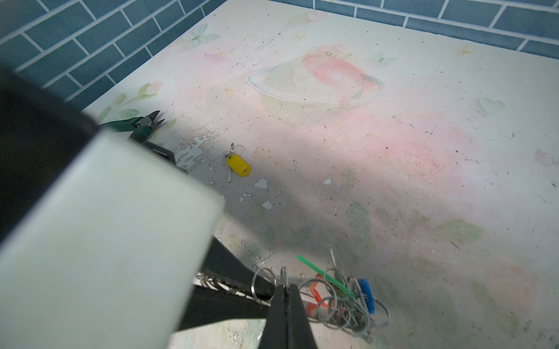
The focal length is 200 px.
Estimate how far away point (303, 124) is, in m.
0.347
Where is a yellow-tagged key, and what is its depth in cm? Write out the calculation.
Location: (237, 164)
Edges: (228, 156), (248, 174)
Size in the image = √((248 - 228)² + (174 - 156)²) = 27 px
True size ≈ 4.6 cm
Distance from the camera = focal length · true size / size in the image = 200 · 4.6 / 27 = 34.1 cm
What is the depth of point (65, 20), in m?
0.419
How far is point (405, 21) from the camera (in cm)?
44.8
